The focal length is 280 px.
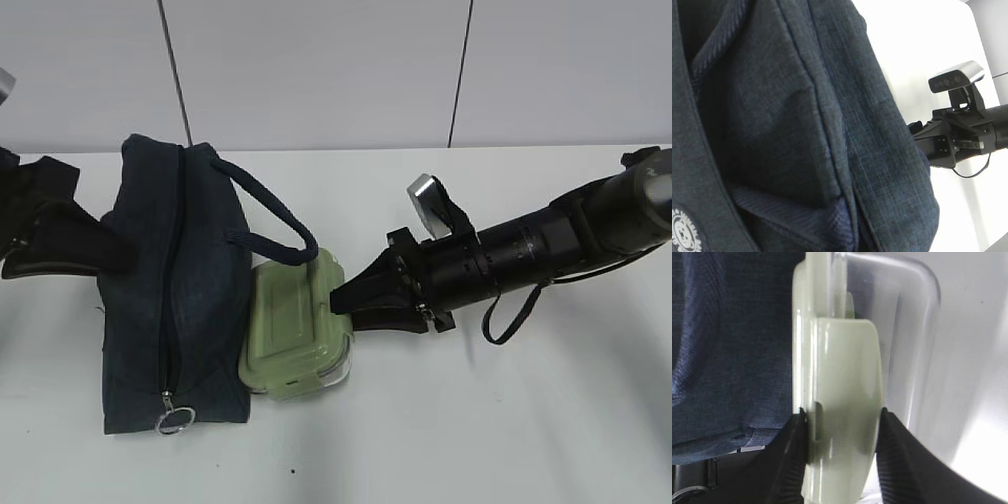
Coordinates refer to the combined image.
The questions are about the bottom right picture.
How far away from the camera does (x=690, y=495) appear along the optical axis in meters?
0.46

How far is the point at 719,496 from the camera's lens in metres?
0.07

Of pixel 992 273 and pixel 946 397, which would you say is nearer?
pixel 992 273

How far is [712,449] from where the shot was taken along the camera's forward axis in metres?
0.21

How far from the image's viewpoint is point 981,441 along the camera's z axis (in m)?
0.14

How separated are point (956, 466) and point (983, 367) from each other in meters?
0.06

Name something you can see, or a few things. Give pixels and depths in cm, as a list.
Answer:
- lunch box (844, 388): 10.3 cm

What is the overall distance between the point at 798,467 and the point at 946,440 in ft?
0.31

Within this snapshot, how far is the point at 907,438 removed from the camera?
3.68 inches

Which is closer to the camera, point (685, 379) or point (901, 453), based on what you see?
point (901, 453)

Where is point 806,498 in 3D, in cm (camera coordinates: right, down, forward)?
(-1.4, 5.2, 12.3)

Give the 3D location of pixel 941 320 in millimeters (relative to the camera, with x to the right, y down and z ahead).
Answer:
(55, -31, 152)

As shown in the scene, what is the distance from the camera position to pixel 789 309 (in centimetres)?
16.5

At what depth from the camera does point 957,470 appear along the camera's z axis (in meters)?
0.15

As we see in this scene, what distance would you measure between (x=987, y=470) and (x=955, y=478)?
76 millimetres

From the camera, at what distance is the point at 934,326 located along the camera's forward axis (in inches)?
6.17

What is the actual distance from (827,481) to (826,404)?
0.03m

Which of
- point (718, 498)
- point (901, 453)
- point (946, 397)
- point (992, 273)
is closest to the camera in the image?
point (718, 498)
